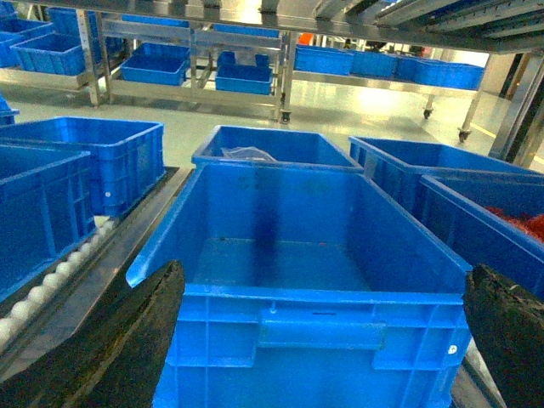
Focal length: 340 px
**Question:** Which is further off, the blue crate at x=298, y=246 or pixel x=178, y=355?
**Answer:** The blue crate at x=298, y=246.

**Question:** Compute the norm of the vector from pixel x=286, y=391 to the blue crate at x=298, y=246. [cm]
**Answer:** About 40.4 cm.

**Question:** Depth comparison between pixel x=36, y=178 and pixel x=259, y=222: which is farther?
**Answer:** Pixel x=259, y=222.

